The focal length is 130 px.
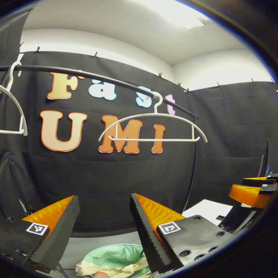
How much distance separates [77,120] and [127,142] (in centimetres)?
41.9

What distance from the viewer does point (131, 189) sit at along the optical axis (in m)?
0.934

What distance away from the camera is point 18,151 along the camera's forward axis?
21.08 inches

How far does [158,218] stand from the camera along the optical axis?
91mm

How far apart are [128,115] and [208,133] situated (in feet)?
2.948

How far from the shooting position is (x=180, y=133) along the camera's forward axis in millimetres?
1264

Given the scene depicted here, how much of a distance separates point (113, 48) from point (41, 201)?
2181 millimetres

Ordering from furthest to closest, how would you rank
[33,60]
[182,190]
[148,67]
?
[148,67], [182,190], [33,60]

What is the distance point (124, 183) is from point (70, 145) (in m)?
0.524

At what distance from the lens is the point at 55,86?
690mm

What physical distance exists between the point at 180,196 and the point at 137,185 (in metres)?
0.629

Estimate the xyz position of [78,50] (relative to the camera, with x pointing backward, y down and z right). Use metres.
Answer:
(-0.977, -1.232, -0.608)

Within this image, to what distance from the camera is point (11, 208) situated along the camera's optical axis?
0.357m

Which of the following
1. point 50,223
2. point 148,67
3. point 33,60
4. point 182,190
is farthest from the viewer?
point 148,67

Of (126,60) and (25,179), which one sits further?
(126,60)

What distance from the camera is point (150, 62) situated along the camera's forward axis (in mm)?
1702

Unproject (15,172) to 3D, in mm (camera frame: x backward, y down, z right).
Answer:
(-495, 277, -815)

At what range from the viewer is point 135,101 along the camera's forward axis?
1.046 meters

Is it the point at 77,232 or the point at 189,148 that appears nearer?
the point at 77,232

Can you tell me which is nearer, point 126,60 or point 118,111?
point 118,111

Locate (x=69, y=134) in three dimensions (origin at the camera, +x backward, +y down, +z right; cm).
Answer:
(-74.1, -3.9, -46.5)

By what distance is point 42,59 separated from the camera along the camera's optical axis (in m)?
0.595

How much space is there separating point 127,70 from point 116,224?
65.14 inches
